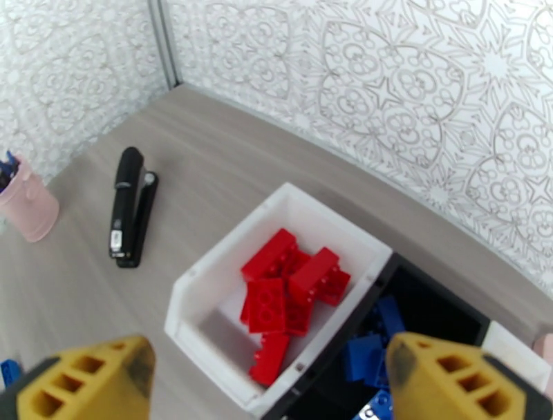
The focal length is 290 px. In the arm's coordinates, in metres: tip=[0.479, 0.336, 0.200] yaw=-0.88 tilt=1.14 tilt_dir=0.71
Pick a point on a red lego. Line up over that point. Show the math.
Red lego: pixel (269, 358)
Going straight down, the gripper lands at: (285, 380)
Error right in the image ≈ -0.014 m
Error up in the image ≈ 0.024 m
Image right, in the arm's axes = (cos(yaw), sin(yaw)) = (cos(-0.88), sin(-0.88)) = (0.637, -0.771)
Image up, in the arm's axes = (-sin(yaw), cos(yaw)) = (0.771, 0.637)
Move = error right · image right + error up · image up = -0.014 · (0.637, -0.771) + 0.024 · (0.771, 0.637) = (0.010, 0.026) m
Target = tip + move = (0.479, 0.336) + (0.010, 0.026) = (0.489, 0.362) m
Distance to move = √(0.010² + 0.026²) = 0.028 m
Lined up already (within 0.02 m)? 0.028 ≥ 0.02, so no
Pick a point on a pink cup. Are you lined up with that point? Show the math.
Pink cup: pixel (30, 207)
Going straight down, the gripper lands at: (285, 380)
Error right in the image ≈ -0.366 m
Error up in the image ≈ 0.178 m
Image right, in the arm's axes = (cos(yaw), sin(yaw)) = (cos(-0.88), sin(-0.88)) = (0.637, -0.771)
Image up, in the arm's axes = (-sin(yaw), cos(yaw)) = (0.771, 0.637)
Move = error right · image right + error up · image up = -0.366 · (0.637, -0.771) + 0.178 · (0.771, 0.637) = (-0.096, 0.396) m
Target = tip + move = (0.479, 0.336) + (-0.096, 0.396) = (0.383, 0.732) m
Distance to move = √((-0.096)² + 0.396²) = 0.407 m
Lined up (within 0.02 m)? 0.407 ≥ 0.02, so no
